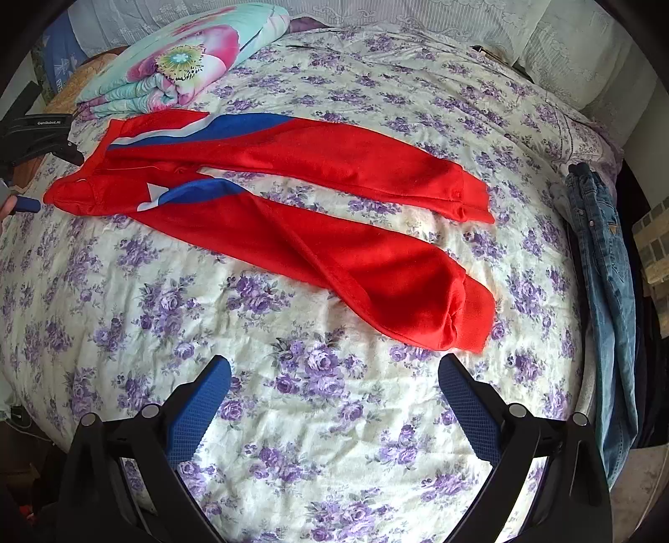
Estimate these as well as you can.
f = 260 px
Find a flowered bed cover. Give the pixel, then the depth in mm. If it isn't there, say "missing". 292,417, 194 mm
